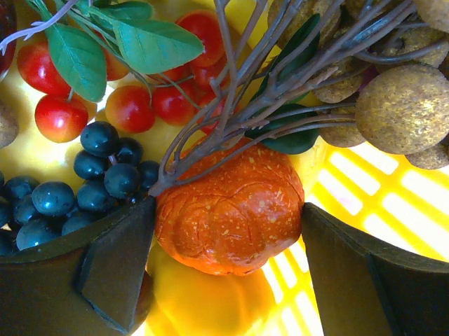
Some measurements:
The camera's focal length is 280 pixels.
Q1. Is the wrinkled orange toy fruit @ x=228, y=211 less than 20 millimetres from where the fingers end?
A1. no

